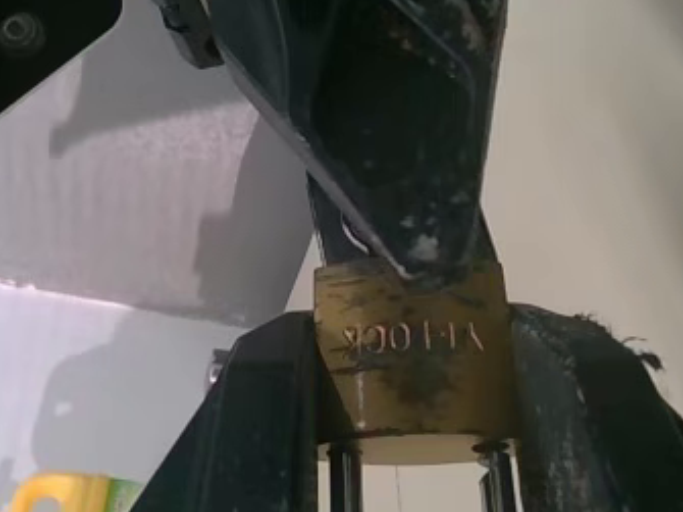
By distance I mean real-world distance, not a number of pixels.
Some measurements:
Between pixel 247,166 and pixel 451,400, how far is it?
around 0.663 metres
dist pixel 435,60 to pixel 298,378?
around 0.033 metres
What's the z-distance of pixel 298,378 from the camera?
around 0.080 metres
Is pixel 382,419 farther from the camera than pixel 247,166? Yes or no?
no
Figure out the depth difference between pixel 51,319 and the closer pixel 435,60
around 0.704 metres
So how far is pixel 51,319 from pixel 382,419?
around 0.749 metres
